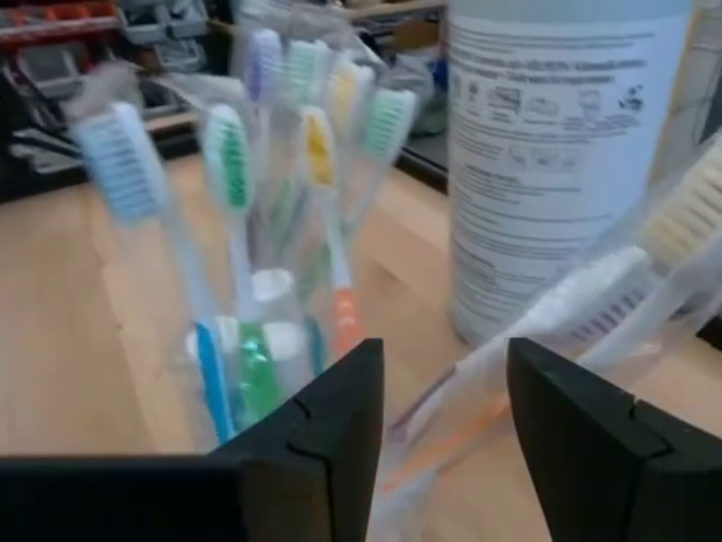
From where the fingers are now, what move reaches the toothbrush at (122, 164)? Give all three directions. [inches] No need to be exact. Just the number. Use signs: + is left and up and forward.
=> (3, 1, 1)
